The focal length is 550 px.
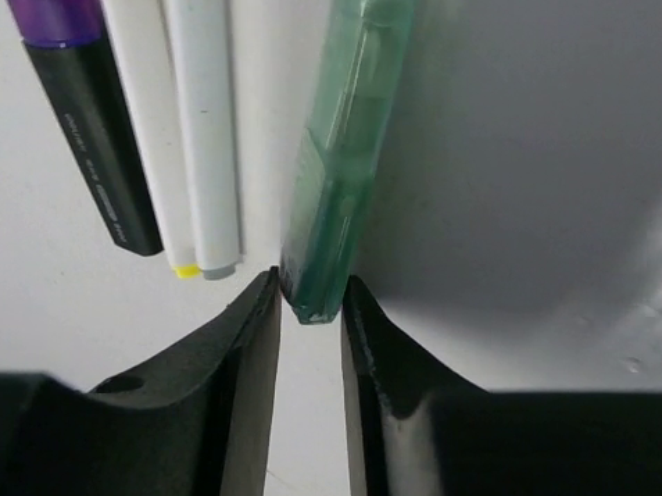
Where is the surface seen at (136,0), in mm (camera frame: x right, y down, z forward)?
(-47, -59, 127)

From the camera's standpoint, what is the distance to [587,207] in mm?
102

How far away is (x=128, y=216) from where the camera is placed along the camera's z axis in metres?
0.177

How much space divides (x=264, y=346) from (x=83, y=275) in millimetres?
159

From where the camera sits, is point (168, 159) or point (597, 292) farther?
point (168, 159)

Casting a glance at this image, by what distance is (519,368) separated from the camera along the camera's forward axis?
5.33 inches

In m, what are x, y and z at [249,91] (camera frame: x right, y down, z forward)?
(-0.020, -0.039, 0.132)

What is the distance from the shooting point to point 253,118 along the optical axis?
137 millimetres

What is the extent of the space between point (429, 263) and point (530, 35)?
5.8cm

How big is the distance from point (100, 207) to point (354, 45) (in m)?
0.120

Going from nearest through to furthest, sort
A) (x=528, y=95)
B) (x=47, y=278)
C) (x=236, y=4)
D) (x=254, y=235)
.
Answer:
(x=528, y=95) → (x=236, y=4) → (x=254, y=235) → (x=47, y=278)

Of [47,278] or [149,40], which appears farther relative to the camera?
[47,278]

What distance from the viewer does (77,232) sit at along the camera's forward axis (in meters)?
0.232

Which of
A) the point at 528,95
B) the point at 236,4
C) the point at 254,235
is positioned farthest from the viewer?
the point at 254,235

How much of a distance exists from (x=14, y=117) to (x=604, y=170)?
0.207 meters

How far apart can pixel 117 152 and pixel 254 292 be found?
0.229 ft

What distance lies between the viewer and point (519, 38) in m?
0.091

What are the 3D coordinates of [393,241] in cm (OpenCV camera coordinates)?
(1.5, -0.2, 13.4)

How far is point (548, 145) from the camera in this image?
99mm

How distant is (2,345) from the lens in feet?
1.363

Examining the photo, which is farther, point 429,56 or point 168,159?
point 168,159

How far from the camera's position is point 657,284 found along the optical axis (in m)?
0.103

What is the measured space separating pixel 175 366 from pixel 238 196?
8.1 centimetres
